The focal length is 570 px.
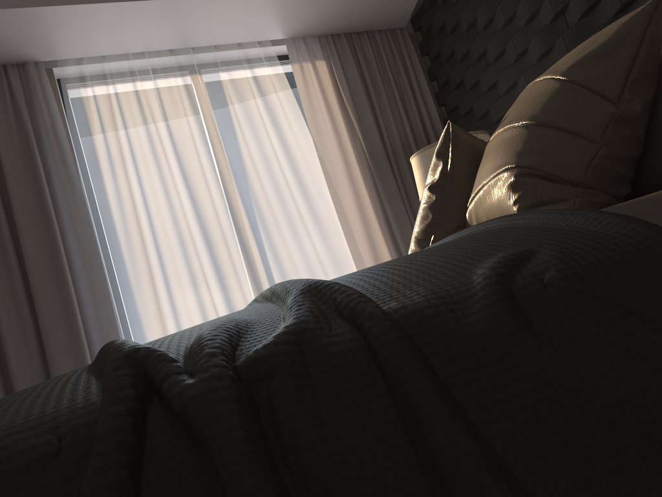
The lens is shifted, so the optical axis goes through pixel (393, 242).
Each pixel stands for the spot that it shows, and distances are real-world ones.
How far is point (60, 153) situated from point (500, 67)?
2570mm

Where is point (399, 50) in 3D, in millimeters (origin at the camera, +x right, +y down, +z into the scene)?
(49, -1459, 4326)

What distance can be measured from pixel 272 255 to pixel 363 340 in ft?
11.1

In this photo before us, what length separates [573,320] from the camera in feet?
1.30

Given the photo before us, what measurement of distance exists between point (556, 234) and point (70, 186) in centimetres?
340

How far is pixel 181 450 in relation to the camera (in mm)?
332

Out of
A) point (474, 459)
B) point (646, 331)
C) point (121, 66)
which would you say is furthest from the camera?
point (121, 66)

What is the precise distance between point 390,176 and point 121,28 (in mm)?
1858

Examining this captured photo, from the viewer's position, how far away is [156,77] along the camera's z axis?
3.58 metres

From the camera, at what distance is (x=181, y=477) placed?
322 millimetres

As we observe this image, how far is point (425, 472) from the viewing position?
1.08 feet

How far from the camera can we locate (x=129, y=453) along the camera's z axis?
32 centimetres

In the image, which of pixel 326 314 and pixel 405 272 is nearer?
pixel 326 314

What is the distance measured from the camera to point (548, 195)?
1.15 meters

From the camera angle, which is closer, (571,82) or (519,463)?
(519,463)

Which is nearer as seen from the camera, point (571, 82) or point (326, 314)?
point (326, 314)

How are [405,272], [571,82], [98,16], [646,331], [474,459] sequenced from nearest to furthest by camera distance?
[474,459]
[646,331]
[405,272]
[571,82]
[98,16]

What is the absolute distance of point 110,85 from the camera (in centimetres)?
353

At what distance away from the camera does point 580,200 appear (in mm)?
1118

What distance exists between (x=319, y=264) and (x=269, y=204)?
51cm

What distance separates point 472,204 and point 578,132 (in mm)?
356

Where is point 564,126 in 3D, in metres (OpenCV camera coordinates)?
(0.36, -0.24, 1.19)

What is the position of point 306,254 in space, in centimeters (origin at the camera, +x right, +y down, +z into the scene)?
(-57, 8, 372)
